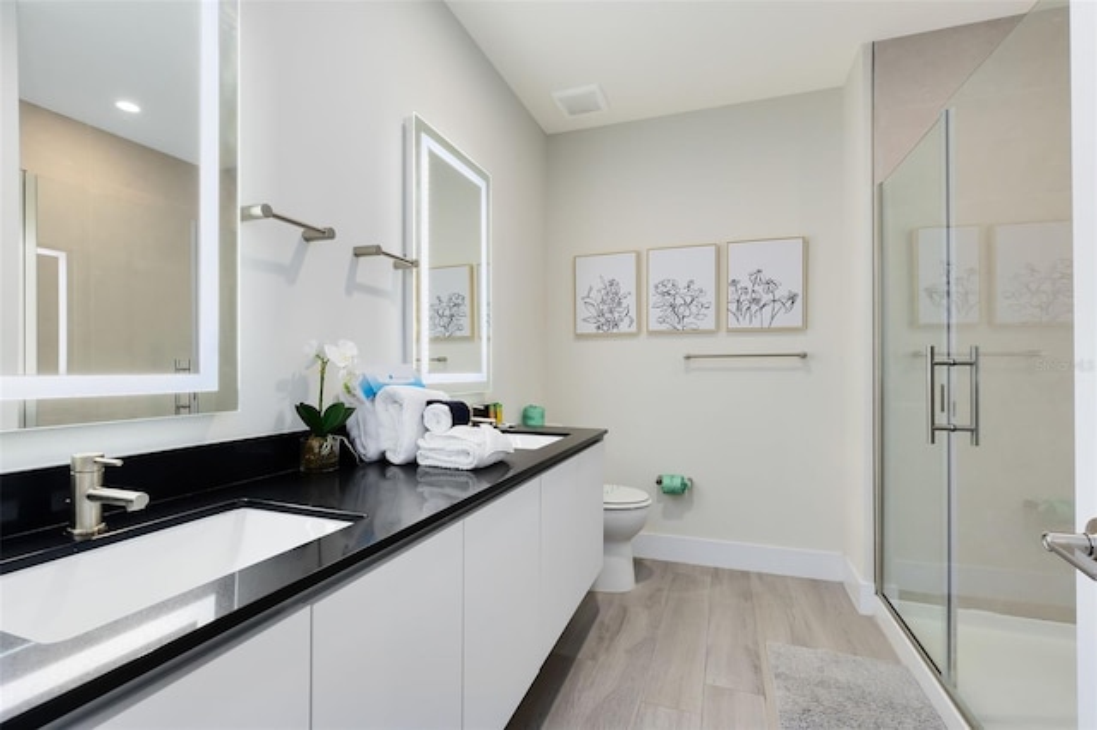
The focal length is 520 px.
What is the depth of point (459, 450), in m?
1.36
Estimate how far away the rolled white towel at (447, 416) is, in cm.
142.5
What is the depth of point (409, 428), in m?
1.42
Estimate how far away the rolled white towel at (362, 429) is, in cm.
143.1
